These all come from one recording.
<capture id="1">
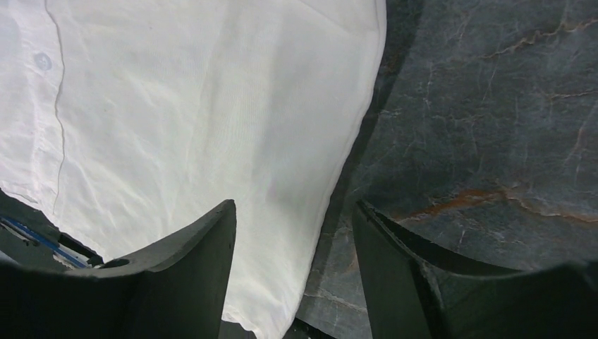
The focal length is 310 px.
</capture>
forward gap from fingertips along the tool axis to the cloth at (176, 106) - 3 inches
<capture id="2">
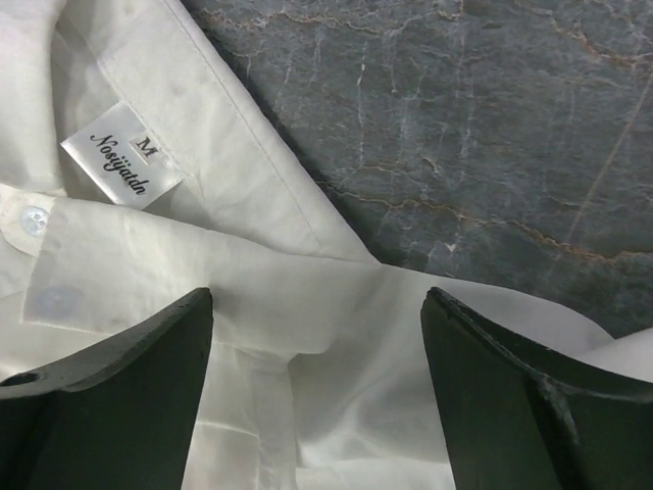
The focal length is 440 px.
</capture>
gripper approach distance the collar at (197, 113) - 2 inches
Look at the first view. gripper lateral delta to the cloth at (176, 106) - Left 3 inches
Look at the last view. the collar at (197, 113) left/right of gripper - Left
